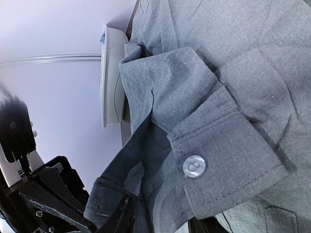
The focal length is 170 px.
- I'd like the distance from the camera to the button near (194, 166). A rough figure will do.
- 8 cm
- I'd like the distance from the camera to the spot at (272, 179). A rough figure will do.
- 6 cm
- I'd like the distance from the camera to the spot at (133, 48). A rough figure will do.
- 27 cm
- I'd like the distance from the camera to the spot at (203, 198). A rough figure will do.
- 7 cm
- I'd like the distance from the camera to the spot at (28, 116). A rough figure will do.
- 11 cm
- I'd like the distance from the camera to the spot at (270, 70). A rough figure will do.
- 7 cm
